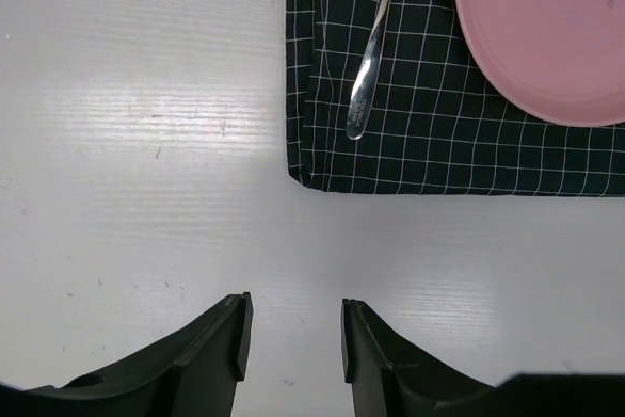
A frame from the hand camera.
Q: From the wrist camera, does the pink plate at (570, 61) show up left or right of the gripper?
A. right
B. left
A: A.
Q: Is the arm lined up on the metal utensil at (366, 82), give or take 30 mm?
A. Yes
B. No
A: B.
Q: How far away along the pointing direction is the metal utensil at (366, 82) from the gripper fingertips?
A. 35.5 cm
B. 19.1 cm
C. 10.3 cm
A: B.
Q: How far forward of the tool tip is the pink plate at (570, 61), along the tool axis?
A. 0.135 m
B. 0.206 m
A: B.
